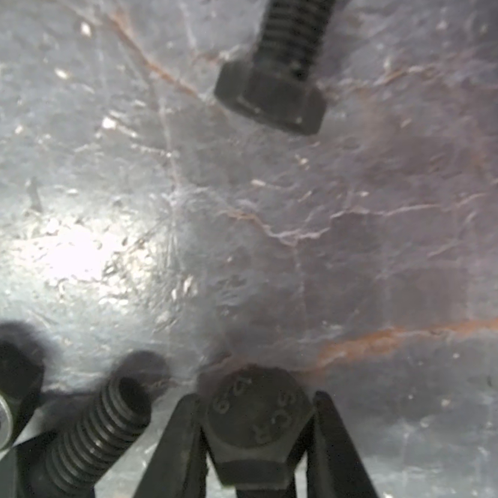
<question>What's the grasp width for the black screw seen at 93,441 (mm)? Answer in JSON.</question>
<answer>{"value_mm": 12}</answer>
<question>From where this photo was taken, how far away is the black screw seen at 93,441 (mm)? Answer in JSON.</question>
<answer>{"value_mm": 88}</answer>
